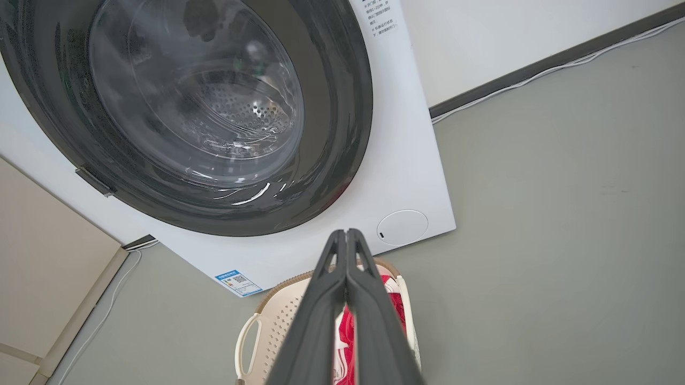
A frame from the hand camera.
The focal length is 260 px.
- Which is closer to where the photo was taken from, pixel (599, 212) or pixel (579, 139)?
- Pixel (599, 212)
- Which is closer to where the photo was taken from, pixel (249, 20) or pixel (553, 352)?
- Pixel (249, 20)
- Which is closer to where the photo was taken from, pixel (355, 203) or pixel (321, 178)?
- Pixel (321, 178)
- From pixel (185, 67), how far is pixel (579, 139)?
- 81.6 centimetres
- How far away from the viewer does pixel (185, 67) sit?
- 37.5 centimetres
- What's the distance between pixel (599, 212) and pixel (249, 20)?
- 65.6 centimetres
